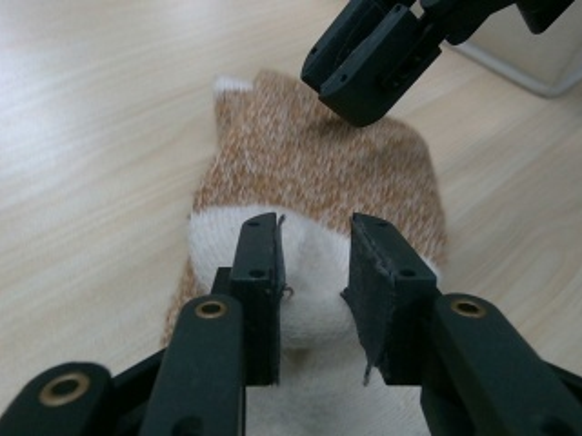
From this vantage point, how far off is the spot at column 497, row 120? 296 millimetres
From this vantage point, how far off is the spot at column 539, row 331? 192 millimetres
From this vantage point, how far off is the spot at column 564, row 109? 315 millimetres
From this vantage point, how far off is the spot at column 419, row 329? 78 millimetres
From this vantage point, how far off is the spot at column 66, row 133? 237 millimetres
